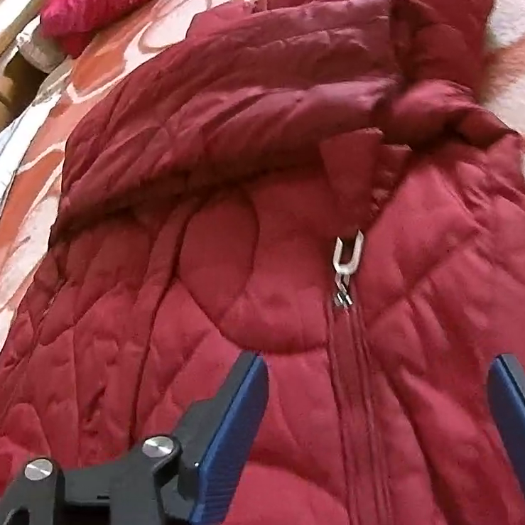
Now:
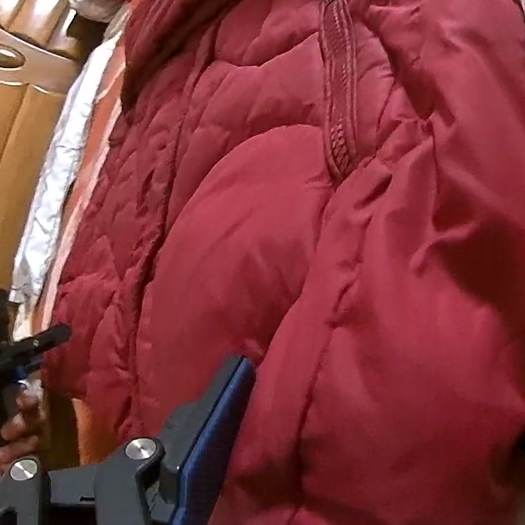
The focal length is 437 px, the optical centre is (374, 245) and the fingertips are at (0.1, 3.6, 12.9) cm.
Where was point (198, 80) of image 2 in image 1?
[160, 306]
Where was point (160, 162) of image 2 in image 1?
[111, 386]
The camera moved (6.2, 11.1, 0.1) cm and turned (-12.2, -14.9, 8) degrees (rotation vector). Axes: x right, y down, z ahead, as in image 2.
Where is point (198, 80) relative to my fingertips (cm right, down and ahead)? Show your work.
Same point in image 1: (160, 306)
Lens distortion: too large to triangulate
Depth by eye ≈ 27.9 cm
Right of the camera ≈ -12.6 cm
Down from the camera ≈ -11.8 cm
From the fingertips = (right, down, depth) - fingertips = (-12.6, -11.8, 27.9) - (0.1, 3.6, 12.9) = (-12.7, -15.4, 15.0) cm
Is that point where the fingertips would close? no
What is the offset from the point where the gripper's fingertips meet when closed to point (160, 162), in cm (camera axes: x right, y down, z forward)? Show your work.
Same point in image 1: (111, 386)
Lens distortion: too large to triangulate
Depth by eye ≈ 27.3 cm
Right of the camera ≈ -14.8 cm
Down from the camera ≈ -5.7 cm
From the fingertips = (right, down, depth) - fingertips = (-14.8, -5.7, 27.3) - (0.1, 3.6, 12.9) = (-14.9, -9.3, 14.4) cm
Is that point where the fingertips would close? no
